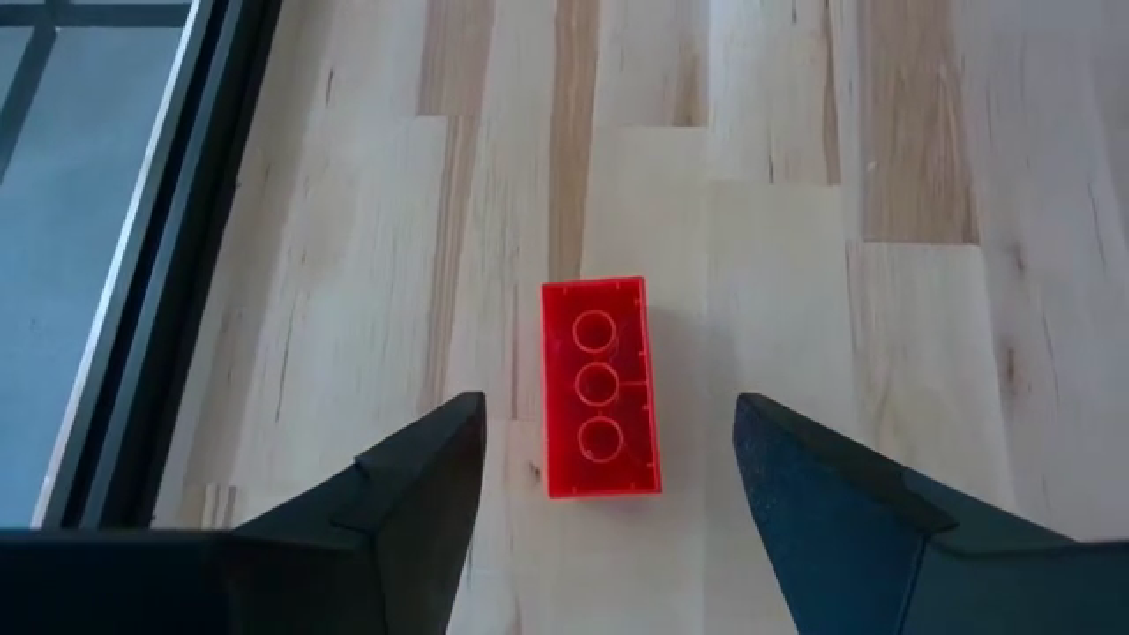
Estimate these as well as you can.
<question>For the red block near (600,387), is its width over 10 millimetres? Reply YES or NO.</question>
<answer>YES</answer>
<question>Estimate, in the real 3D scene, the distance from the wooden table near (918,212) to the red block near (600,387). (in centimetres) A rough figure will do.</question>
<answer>It comes to 13 centimetres.</answer>
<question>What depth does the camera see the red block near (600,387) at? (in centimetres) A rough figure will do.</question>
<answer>Maybe 17 centimetres.</answer>
